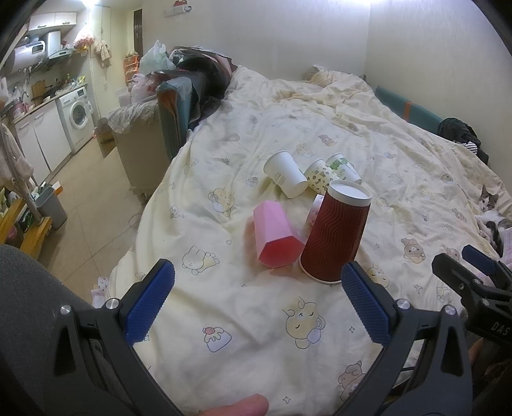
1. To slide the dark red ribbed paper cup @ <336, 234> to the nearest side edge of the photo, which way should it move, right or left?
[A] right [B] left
[A]
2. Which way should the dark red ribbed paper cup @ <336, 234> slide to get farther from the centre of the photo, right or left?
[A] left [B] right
[B]
